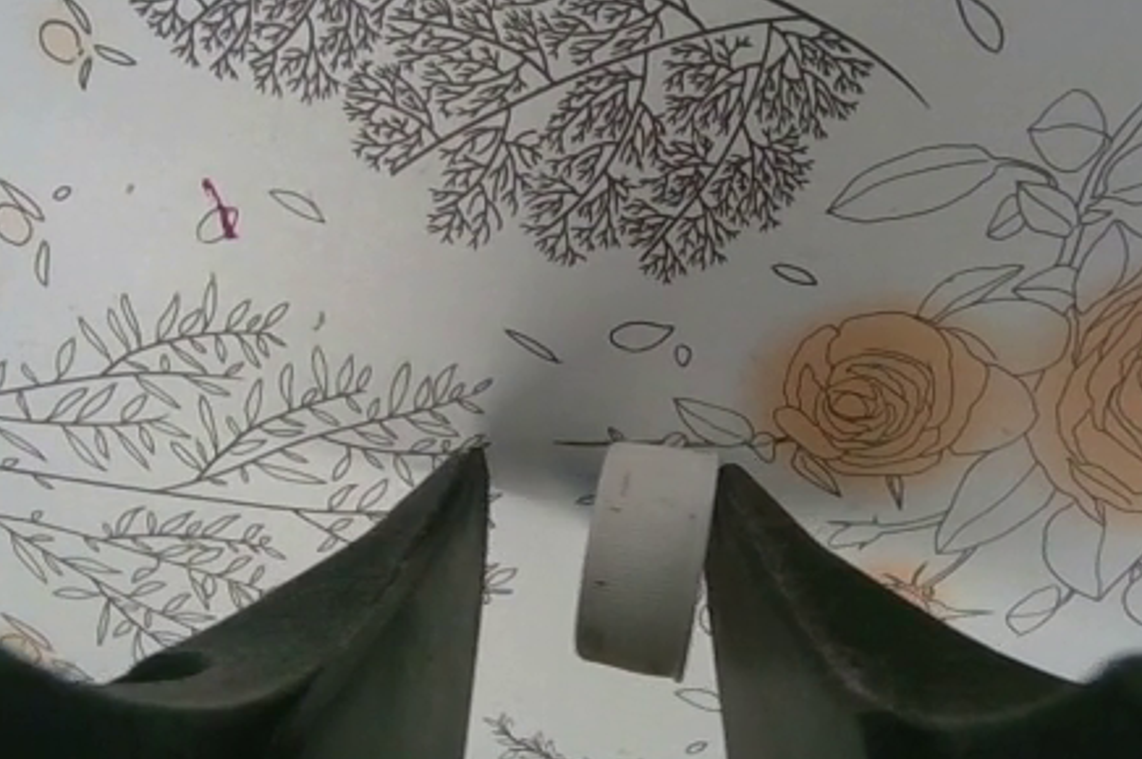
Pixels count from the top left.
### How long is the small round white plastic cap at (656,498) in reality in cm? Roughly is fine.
3 cm

